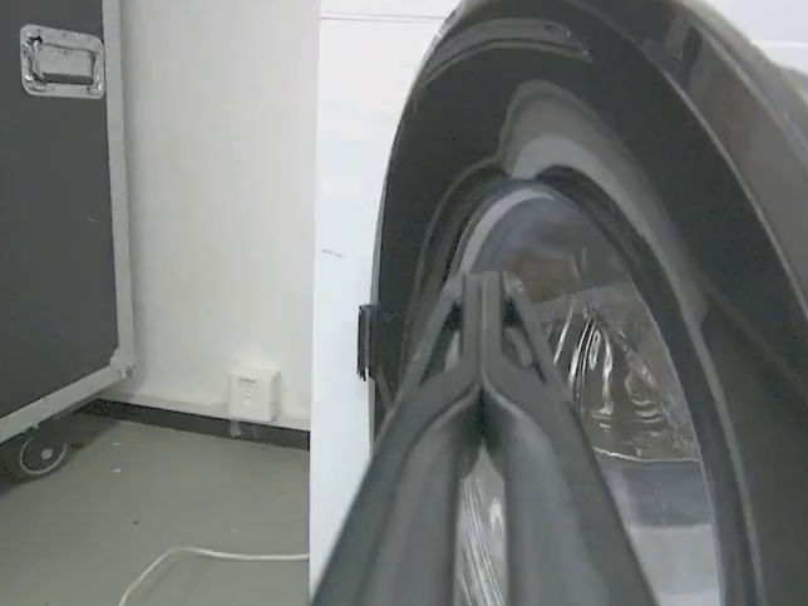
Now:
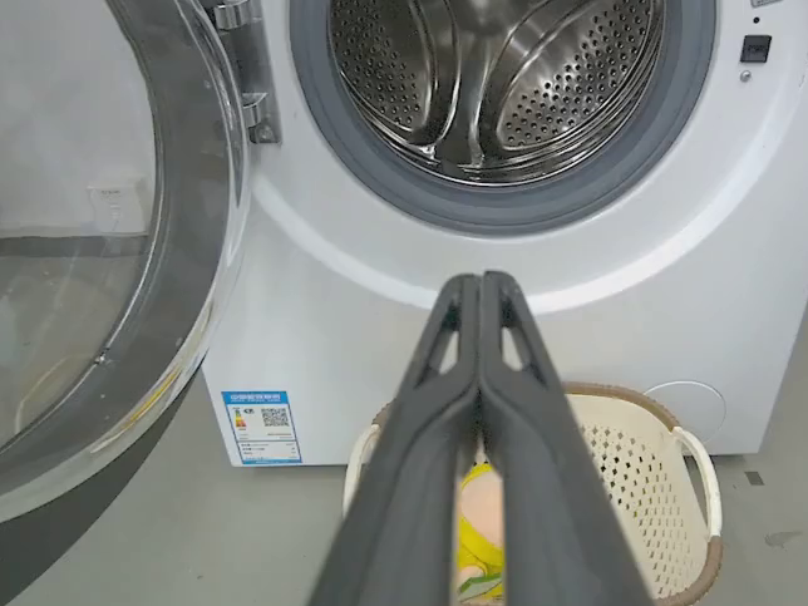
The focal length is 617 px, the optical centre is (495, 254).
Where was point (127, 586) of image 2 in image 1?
out of view
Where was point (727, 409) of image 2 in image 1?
out of view
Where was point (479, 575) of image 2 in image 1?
out of view
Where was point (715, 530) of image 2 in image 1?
out of view
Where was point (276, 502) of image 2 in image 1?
out of view
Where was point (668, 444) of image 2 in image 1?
out of view
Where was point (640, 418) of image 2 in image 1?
out of view
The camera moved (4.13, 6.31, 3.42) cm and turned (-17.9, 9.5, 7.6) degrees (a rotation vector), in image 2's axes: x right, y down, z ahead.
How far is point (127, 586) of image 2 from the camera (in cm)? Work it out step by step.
Same point in image 1: out of view, so can't triangulate
Estimated depth: about 60.5 cm
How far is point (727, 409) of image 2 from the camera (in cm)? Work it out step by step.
Same point in image 1: out of view, so can't triangulate
Estimated depth: about 67.1 cm
